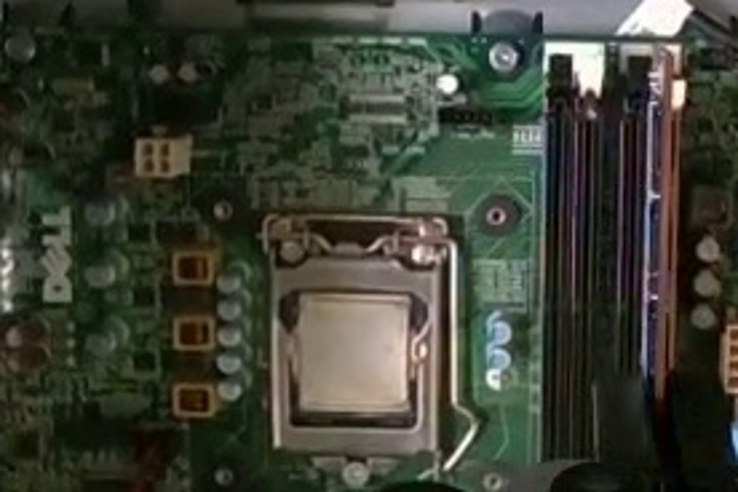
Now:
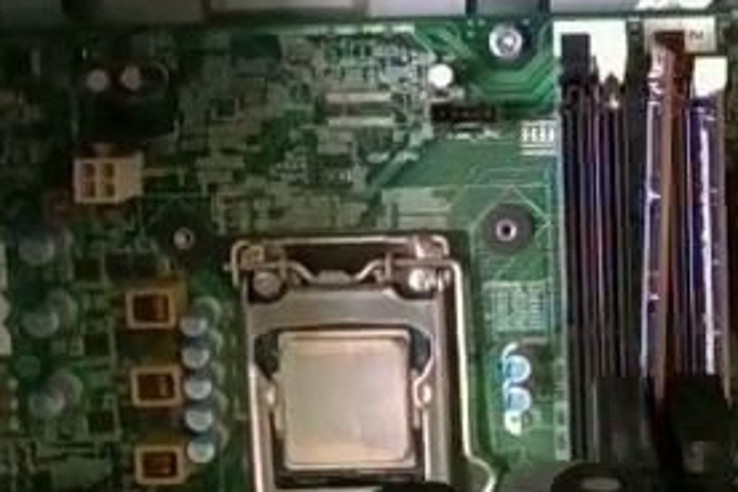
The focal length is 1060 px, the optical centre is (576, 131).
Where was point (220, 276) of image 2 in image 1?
[252, 243]
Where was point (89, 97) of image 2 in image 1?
[149, 87]
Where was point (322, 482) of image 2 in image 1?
[329, 422]
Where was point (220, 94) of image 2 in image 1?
[260, 90]
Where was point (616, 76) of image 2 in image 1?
[594, 91]
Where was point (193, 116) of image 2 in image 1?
[236, 107]
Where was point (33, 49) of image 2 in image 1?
[103, 43]
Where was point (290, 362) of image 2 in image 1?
[307, 318]
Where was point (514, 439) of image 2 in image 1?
[494, 394]
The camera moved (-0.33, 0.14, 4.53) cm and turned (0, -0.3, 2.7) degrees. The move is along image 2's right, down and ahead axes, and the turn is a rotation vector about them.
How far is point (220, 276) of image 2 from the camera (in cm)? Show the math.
Match in image 1: (252, 243)
Lens distortion: small
Without the rotation = (252, 243) rotated by (0, 0.3, -2.7) degrees = (264, 258)
Disparity in x = 264 - 220 = 44 px
Pixels from centre = 264 - 576 = -312 px
Depth = (focal length × move right - pixels from centre × move ahead) / disparity = (1060 × (-0.33) - (-312) × 4.53) / 44 = (-349.8 - (-1413.36)) / 44 = 1063.56 / 44 = 24.2 cm
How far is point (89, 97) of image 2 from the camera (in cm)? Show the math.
Match in image 1: (149, 87)
Lens distortion: small
Without the rotation = (149, 87) rotated by (0, 0.3, -2.7) degrees = (154, 107)
Disparity in x = 154 - 89 = 65 px
Pixels from centre = 154 - 576 = -422 px
Depth = (focal length × move right - pixels from centre × move ahead) / disparity = (1060 × (-0.33) - (-422) × 4.53) / 65 = (-349.8 - (-1911.66)) / 65 = 1561.86 / 65 = 24.0 cm
